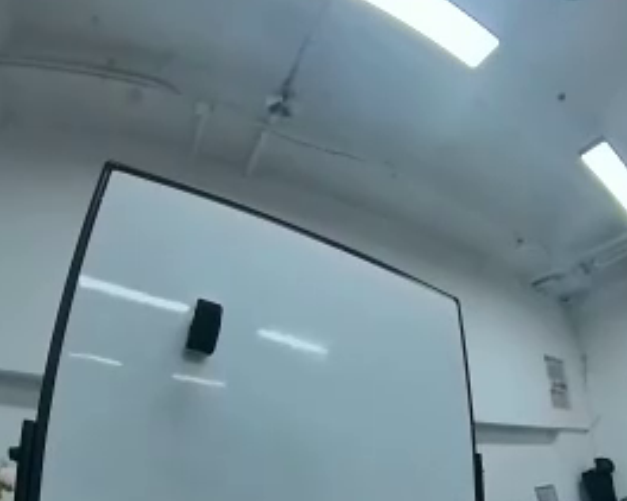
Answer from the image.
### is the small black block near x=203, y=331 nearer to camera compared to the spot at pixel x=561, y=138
yes

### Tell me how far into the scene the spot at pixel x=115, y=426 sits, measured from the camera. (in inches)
20.4 inches

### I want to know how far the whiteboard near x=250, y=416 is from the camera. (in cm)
66.2 centimeters

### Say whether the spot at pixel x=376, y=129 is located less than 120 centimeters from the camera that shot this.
no

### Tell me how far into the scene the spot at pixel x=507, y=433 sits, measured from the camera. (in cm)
259.5 centimeters

